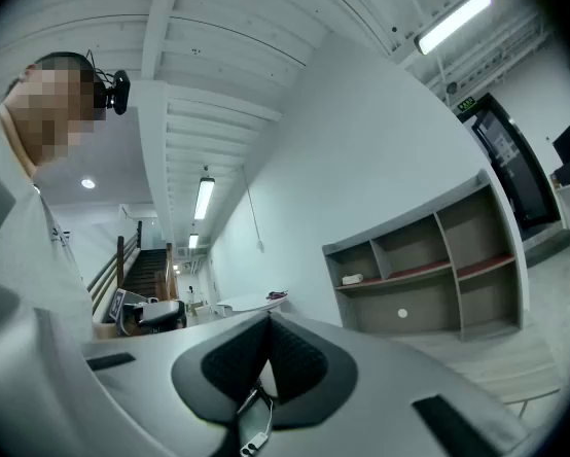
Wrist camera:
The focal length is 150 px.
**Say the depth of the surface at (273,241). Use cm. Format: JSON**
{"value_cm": 162}

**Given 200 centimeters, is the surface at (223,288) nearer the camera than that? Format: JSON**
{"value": false}

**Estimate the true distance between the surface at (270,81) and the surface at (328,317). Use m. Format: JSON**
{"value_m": 2.15}

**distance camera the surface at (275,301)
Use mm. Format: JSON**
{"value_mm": 1044}

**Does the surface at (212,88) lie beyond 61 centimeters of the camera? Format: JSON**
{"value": true}

